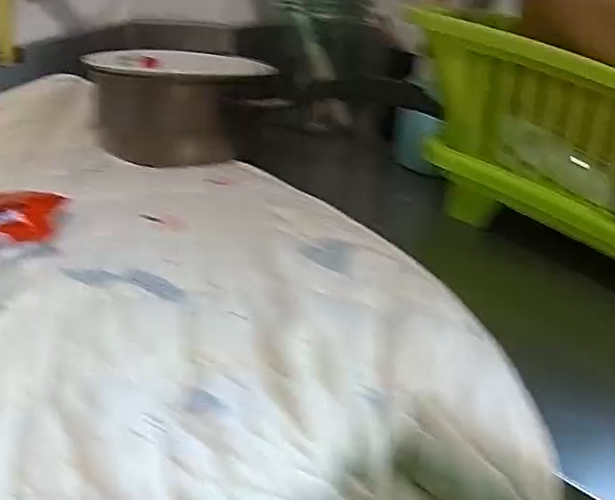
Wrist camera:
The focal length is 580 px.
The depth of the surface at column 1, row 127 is 0.567 metres.
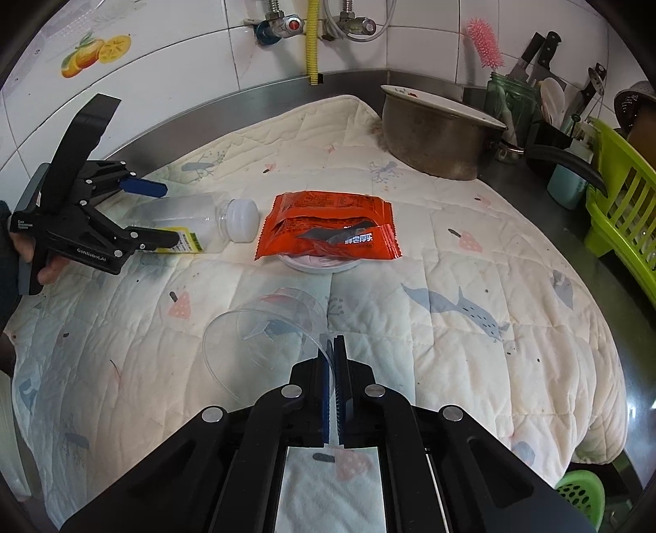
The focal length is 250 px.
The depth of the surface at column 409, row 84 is 0.361 metres.
